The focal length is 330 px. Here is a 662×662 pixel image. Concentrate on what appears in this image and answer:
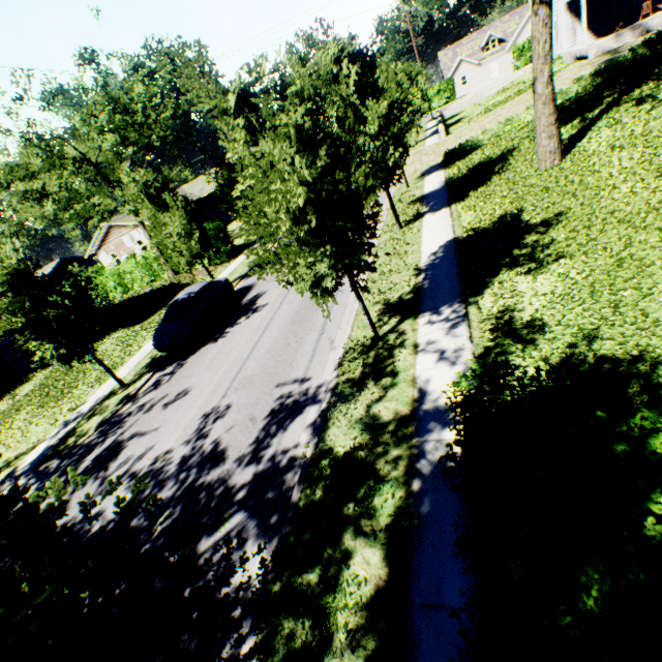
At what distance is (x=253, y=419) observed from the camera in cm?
821

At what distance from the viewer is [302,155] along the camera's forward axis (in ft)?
18.4

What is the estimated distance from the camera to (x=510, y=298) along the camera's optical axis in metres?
7.54

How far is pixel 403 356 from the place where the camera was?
24.7 feet

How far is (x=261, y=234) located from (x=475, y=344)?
4.90 m

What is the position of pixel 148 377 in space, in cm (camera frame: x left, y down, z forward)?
(732, 185, 1327)

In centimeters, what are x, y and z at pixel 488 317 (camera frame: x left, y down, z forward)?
(-355, -31, 745)

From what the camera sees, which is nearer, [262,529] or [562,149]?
[262,529]

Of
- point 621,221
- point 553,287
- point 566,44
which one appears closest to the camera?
point 553,287

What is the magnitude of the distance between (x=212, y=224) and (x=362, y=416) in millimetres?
23493

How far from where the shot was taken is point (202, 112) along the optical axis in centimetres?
7831

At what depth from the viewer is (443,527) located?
4.38 metres

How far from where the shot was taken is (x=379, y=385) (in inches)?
280

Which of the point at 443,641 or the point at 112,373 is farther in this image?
the point at 112,373

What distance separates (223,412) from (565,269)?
9.06 m

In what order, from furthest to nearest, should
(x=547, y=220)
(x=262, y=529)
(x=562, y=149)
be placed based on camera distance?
1. (x=562, y=149)
2. (x=547, y=220)
3. (x=262, y=529)

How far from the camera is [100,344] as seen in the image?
19875 millimetres

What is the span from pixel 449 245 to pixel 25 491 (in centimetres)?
1156

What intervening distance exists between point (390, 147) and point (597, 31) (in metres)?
31.9

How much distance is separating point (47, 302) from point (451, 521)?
42.8 feet

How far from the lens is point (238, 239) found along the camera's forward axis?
3169 cm

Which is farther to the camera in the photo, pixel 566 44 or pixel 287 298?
pixel 566 44

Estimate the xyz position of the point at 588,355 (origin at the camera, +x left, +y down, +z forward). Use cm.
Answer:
(-420, 40, 540)
